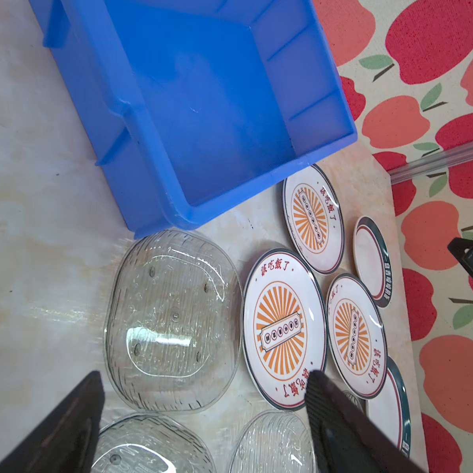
Report the horizontal and vertical correction that brings the gripper in line with the blue plastic bin at 205,86. Answer: Correction is 0.3 centimetres to the right and 9.1 centimetres up.
What's the range from the camera to the blue plastic bin at 205,86? Answer: Somewhere near 33.3 centimetres.
